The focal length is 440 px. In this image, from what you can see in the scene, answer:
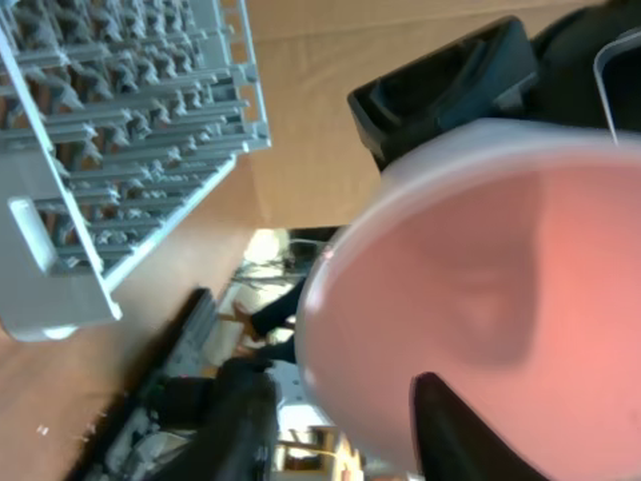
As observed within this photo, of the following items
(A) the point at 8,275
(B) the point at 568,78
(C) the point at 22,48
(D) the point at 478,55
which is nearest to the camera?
(D) the point at 478,55

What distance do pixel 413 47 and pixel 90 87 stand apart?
1.833 ft

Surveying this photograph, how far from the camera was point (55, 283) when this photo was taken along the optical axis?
340 millimetres

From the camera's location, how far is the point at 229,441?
7.3cm

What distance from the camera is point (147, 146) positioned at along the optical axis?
1.739 ft

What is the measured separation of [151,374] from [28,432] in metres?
0.162

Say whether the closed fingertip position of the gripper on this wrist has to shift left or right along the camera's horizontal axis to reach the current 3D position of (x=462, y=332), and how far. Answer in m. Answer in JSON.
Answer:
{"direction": "right", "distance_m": 0.037}

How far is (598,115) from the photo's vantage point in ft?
0.479

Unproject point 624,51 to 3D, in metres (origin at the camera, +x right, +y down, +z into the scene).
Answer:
(0.099, -0.061, 0.135)

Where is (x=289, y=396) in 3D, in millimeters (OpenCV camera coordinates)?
(-32, 164, 458)

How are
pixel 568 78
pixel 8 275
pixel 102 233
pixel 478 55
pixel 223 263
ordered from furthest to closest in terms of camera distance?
pixel 223 263 → pixel 102 233 → pixel 8 275 → pixel 568 78 → pixel 478 55

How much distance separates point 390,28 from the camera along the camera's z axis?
0.777 meters

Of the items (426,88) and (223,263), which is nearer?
(426,88)

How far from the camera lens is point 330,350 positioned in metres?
0.106

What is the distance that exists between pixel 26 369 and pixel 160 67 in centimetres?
39.7

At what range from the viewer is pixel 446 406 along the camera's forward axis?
2.94 inches

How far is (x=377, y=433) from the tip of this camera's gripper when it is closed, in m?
0.019

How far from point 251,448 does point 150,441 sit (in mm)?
498

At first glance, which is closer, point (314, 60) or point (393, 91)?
point (393, 91)

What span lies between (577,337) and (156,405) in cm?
50.4

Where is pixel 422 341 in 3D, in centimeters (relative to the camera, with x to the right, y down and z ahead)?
(2.9, 2.8, 12.0)

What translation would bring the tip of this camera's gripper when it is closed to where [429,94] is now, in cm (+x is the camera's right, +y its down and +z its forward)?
(3.3, -8.3, 4.9)

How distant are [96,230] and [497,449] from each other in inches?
18.10

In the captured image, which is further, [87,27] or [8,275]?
[87,27]

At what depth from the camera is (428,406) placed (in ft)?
0.250

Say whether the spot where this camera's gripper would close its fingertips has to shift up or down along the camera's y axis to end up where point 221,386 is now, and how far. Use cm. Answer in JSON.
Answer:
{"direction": "down", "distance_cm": 13.0}

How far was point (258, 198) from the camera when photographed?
0.981 metres
